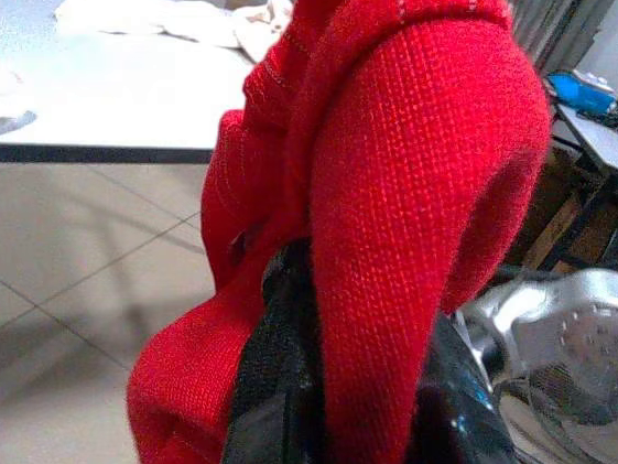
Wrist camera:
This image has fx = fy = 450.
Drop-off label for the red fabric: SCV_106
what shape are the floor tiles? They look like flat four-sided tiles with straight edges.
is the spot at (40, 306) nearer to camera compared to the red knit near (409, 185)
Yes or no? No.
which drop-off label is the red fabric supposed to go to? The red fabric goes to SCV_106.
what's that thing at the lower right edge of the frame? a shiny silver metal machine part
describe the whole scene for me A bunched-up red knit fabric fills the middle of the view, with a dark gripper partly hidden behind it. A white table with some pale cloth on it is at the upper left, above a light tiled floor. On the right there's a shiny metal machine part and another table with something blue on it.
